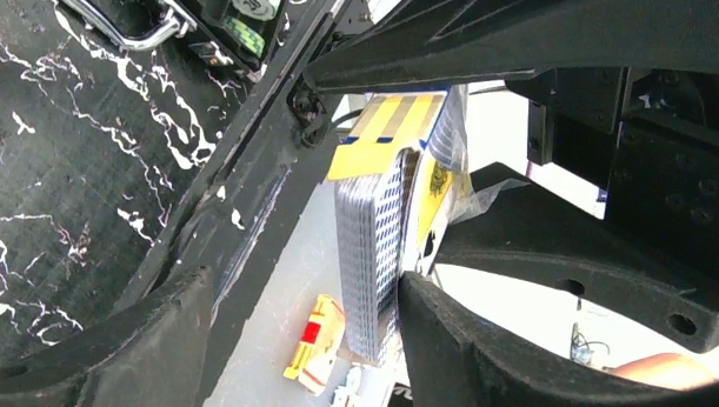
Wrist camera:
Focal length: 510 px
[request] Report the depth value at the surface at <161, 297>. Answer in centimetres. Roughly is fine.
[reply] 11 centimeters
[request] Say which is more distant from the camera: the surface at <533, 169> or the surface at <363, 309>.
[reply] The surface at <533, 169>
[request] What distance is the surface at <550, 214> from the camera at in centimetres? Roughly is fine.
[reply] 19 centimeters
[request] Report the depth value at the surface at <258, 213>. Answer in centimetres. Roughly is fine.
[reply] 49 centimeters
